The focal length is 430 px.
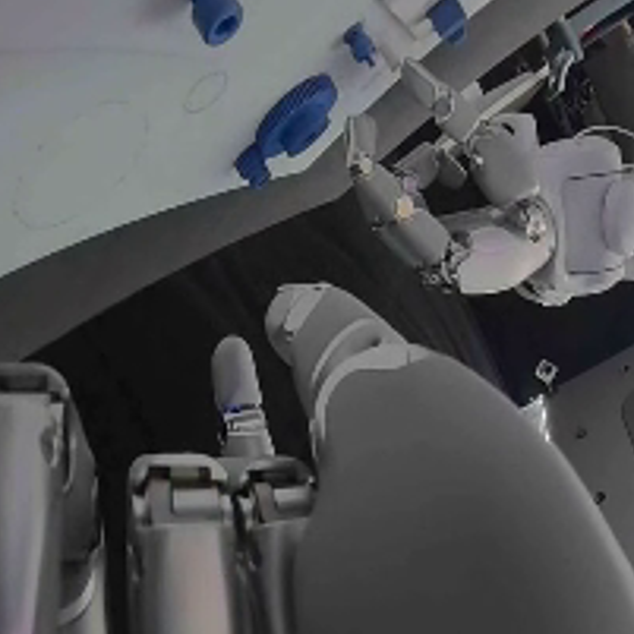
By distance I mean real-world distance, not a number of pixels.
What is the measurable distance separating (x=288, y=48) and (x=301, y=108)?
2.10 inches

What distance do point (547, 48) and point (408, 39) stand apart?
1.38 metres

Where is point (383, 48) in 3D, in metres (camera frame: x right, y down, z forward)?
(0.045, -0.156, 0.287)

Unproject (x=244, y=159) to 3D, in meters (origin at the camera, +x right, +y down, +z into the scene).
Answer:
(-0.049, -0.086, 0.282)

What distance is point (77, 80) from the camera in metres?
0.12

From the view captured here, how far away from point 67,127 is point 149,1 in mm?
55

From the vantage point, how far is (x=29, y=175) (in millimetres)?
135

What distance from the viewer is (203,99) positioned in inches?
7.58

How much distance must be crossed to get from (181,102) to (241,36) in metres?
0.04

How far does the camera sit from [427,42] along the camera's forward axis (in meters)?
0.33

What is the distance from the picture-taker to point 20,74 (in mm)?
100

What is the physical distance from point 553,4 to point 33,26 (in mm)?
639

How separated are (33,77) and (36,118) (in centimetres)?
1.6

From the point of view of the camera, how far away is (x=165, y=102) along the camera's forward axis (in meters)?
0.17

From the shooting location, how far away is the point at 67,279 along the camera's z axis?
249mm

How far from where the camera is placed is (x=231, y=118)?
0.756 ft

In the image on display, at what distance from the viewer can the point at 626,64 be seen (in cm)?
114.3

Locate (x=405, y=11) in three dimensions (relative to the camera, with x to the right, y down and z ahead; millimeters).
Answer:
(50, -150, 234)
